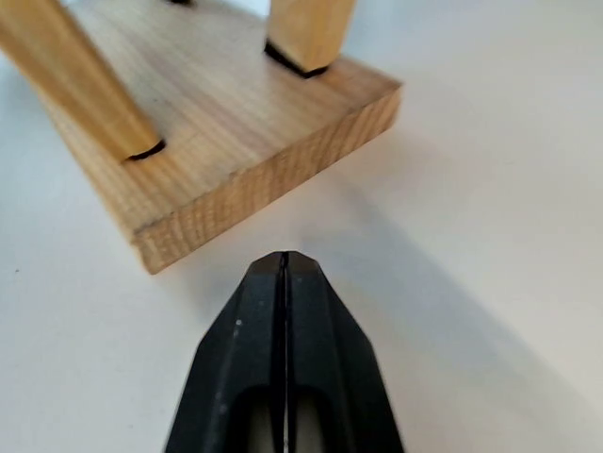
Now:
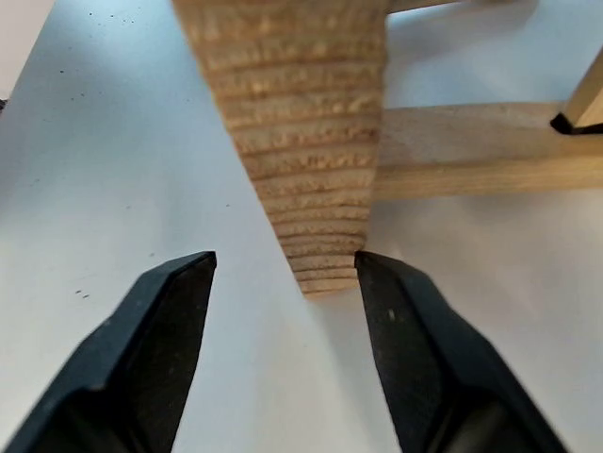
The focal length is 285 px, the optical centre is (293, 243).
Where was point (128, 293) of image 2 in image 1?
on the gripper
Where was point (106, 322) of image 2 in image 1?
on the gripper
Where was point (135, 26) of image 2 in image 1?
out of view
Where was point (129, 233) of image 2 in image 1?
out of view
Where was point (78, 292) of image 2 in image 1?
out of view
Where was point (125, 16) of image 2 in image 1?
out of view
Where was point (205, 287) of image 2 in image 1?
on the gripper
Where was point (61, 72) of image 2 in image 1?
out of view
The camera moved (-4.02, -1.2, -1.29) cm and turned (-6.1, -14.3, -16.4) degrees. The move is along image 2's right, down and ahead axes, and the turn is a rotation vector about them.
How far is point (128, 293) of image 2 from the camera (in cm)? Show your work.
Same point in image 1: it moves with the camera, so can't triangulate
Estimated depth: about 6.8 cm
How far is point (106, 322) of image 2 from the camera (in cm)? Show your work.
Same point in image 1: it moves with the camera, so can't triangulate
Estimated depth: about 6.0 cm
